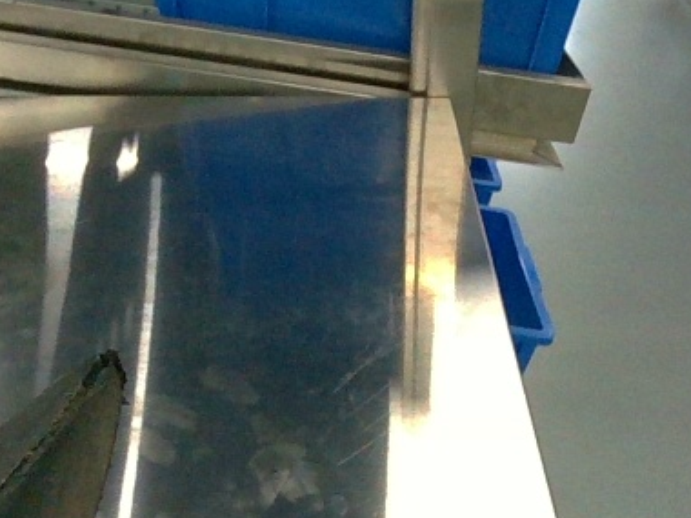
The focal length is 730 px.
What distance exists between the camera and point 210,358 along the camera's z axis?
16.15 inches

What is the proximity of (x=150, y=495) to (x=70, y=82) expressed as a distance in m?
0.542

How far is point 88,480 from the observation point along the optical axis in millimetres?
94

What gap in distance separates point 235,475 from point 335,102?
459 mm

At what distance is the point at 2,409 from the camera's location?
378mm

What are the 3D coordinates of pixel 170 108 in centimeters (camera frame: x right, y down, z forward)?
(-17.3, -14.9, 70.7)

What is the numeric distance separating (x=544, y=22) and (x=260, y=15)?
308 mm

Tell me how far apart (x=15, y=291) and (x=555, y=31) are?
1.955 feet

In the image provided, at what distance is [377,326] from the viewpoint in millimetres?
435

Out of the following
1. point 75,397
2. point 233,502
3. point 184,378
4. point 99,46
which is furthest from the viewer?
point 99,46

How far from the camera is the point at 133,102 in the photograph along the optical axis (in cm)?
71.9

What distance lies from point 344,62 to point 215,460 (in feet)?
1.679

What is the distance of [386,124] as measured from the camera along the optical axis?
68.1 cm

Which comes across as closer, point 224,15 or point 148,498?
point 148,498

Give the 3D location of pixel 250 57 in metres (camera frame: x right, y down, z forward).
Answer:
(-0.101, -0.214, 0.758)

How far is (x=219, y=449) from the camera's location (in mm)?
356

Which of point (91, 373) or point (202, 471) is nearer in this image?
point (91, 373)

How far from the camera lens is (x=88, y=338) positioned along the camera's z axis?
42.5 centimetres

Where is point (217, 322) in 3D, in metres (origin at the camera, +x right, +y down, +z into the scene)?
(-0.076, 0.038, 0.438)

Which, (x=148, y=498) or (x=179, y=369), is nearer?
(x=148, y=498)

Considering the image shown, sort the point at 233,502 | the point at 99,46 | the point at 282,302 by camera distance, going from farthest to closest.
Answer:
the point at 99,46 → the point at 282,302 → the point at 233,502

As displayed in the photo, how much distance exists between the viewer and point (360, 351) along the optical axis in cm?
41.6

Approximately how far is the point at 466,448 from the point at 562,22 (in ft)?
1.829
